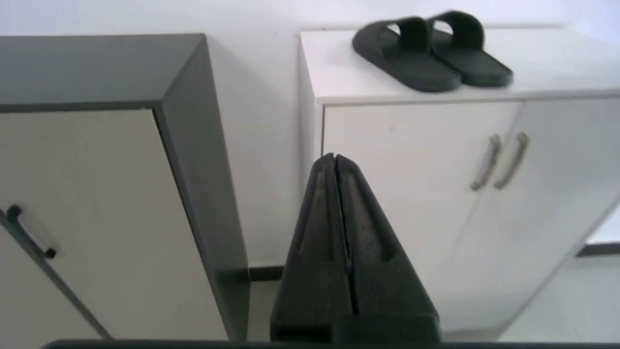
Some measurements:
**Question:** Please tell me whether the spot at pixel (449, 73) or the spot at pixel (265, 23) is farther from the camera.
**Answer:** the spot at pixel (265, 23)

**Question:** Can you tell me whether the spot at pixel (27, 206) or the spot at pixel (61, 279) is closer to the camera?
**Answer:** the spot at pixel (27, 206)

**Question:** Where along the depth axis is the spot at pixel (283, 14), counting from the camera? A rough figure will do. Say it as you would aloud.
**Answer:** fifty centimetres

